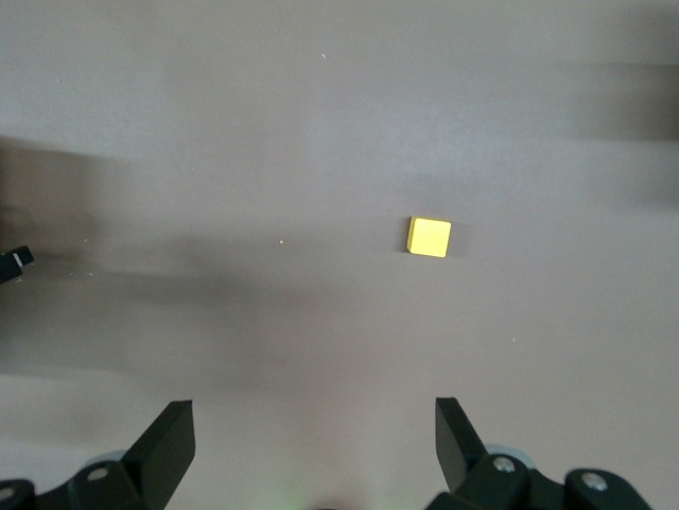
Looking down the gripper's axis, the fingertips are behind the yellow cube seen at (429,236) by 16.3 in.
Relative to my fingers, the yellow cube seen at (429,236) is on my right.
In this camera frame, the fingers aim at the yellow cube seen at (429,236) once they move up.
